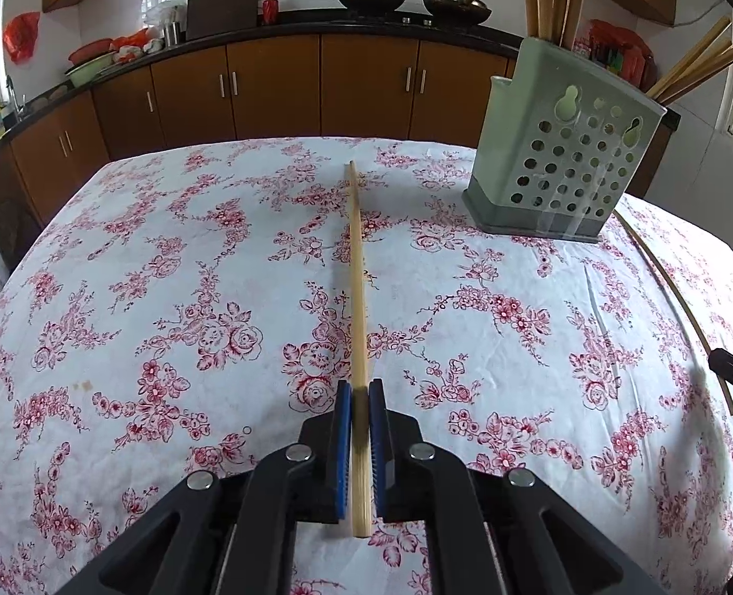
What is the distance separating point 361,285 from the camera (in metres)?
0.158

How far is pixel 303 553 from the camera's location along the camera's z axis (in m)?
0.084

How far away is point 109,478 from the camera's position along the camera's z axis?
0.285 feet

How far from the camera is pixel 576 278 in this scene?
0.621 ft

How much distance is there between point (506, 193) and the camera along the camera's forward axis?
0.190 metres

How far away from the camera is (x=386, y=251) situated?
0.189 m

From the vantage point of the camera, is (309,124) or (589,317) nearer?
(589,317)

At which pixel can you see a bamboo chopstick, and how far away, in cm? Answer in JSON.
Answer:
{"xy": [356, 283], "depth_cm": 16.0}

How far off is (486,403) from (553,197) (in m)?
0.156

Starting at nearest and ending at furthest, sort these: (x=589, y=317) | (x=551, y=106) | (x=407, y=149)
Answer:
(x=551, y=106) < (x=589, y=317) < (x=407, y=149)

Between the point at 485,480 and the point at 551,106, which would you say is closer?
the point at 485,480

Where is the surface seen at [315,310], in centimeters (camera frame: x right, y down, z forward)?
(-2.5, 0.6, 15.6)

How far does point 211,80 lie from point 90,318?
1.293 m

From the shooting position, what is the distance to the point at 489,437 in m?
0.118

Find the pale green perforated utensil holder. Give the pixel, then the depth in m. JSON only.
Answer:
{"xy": [563, 144], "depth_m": 0.157}

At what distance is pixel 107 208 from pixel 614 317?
417 mm

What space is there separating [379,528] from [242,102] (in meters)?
1.404

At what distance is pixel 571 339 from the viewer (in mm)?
154

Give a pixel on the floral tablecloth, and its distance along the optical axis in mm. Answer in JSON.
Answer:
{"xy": [153, 283], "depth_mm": 161}

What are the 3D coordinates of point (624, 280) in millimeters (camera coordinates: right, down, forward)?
(207, -16, 195)
